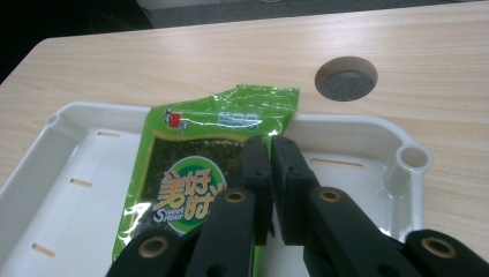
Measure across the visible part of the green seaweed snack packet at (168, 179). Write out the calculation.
Physical size ≈ 14.3 cm
Edge pixels: (114, 247), (244, 86)
Size in pixels = √((244 - 114)² + (247 - 86)²) = 207 px
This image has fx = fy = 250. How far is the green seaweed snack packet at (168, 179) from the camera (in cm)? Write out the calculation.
Depth = focal length · physical size / size in pixels = 250 · 14.3 / 207 = 17.3 cm
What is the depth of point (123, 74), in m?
0.320
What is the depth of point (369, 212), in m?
0.156
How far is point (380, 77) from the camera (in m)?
0.202
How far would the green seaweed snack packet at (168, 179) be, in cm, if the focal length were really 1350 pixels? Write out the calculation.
Depth = focal length · physical size / size in pixels = 1350 · 14.3 / 207 = 93.3 cm
